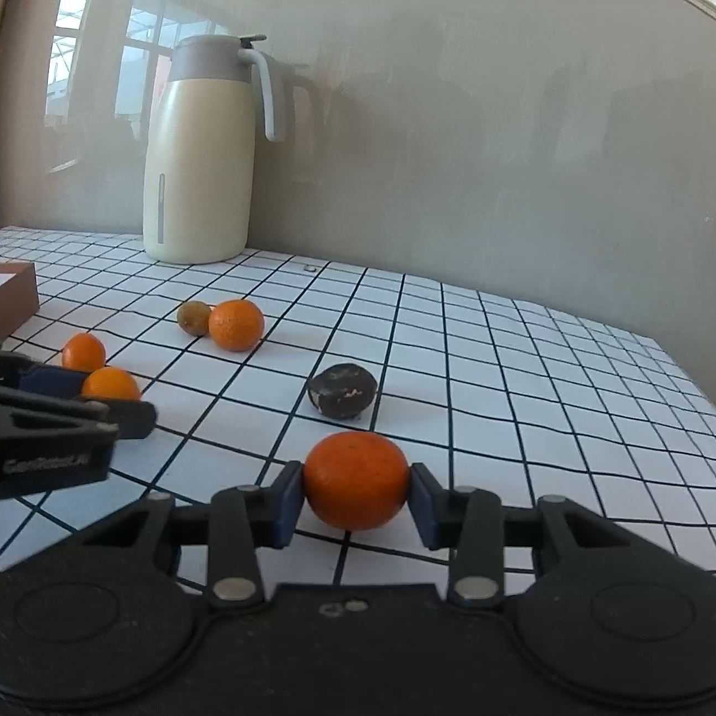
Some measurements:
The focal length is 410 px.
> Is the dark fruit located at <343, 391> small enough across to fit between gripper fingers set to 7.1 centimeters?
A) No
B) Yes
B
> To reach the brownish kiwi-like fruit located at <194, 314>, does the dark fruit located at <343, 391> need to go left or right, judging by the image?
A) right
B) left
B
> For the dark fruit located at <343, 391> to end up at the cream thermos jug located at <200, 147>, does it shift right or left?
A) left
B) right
A
